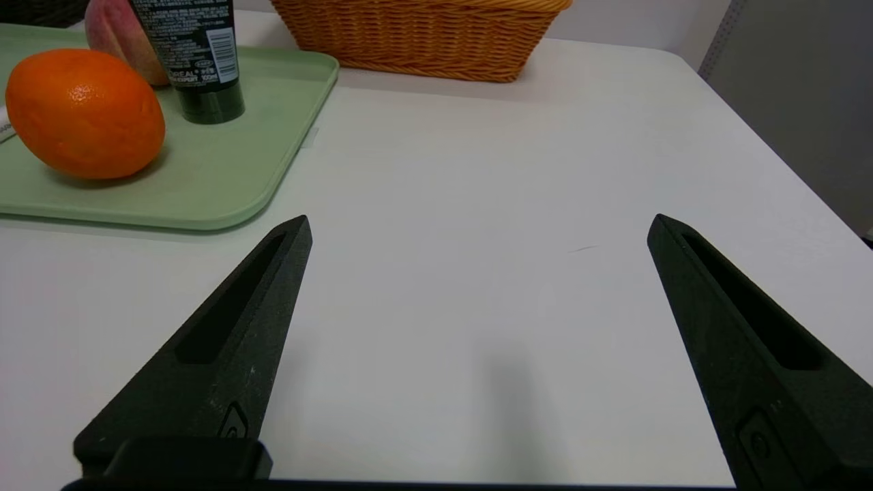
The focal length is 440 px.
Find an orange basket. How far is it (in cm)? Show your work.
Pixel: (468, 39)
Endpoints: (297, 40), (539, 40)
Apparent size = 539 - 297 = 242 px
Actual size ≈ 23.4 cm
Distance = focal length × actual size / apparent size = 440 × 23.4 / 242 = 42.5 cm
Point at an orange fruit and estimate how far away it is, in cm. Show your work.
Pixel: (86, 116)
Endpoints: (85, 49), (85, 177)
Apparent size = 177 - 49 = 128 px
Actual size ≈ 7.3 cm
Distance = focal length × actual size / apparent size = 440 × 7.3 / 128 = 25.1 cm
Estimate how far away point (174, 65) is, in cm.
31.0
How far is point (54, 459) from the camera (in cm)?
16.4
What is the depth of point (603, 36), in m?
0.572
